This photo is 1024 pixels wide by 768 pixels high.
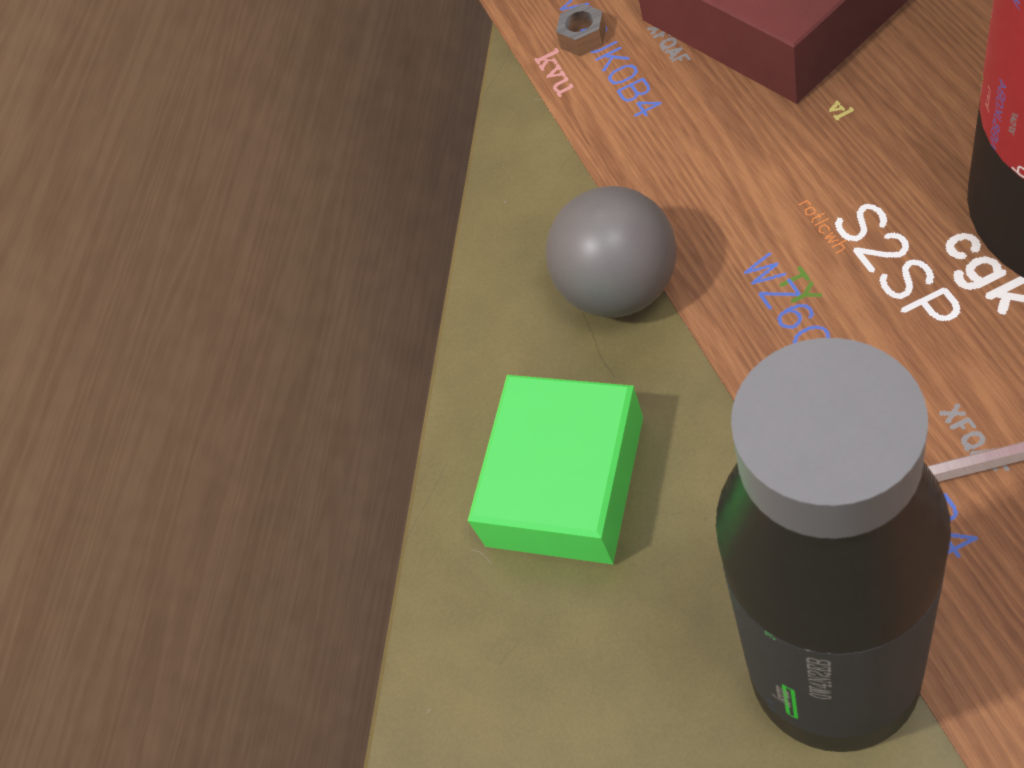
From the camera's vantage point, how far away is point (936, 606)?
0.742 ft

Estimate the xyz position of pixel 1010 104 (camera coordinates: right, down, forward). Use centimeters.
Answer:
(12.7, -7.1, 29.4)

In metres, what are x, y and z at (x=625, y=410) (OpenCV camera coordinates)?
(0.032, 0.007, 0.323)

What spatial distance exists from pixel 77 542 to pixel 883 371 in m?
0.63

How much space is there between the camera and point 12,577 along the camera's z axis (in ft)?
2.16

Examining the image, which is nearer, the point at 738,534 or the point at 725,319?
the point at 738,534

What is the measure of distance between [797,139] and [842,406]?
0.22 m

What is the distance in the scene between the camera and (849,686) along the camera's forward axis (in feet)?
0.77

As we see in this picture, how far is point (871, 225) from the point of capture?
1.174 ft

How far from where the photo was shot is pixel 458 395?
36.5 cm

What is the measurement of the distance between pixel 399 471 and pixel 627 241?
3.080ft

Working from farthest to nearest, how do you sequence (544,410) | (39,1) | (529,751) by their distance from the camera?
(39,1)
(544,410)
(529,751)

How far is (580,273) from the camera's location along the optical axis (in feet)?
1.10

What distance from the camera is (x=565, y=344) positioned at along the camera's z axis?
1.196 feet

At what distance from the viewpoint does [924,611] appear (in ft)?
0.70

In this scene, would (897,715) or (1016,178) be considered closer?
(897,715)

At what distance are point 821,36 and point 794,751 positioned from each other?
224mm
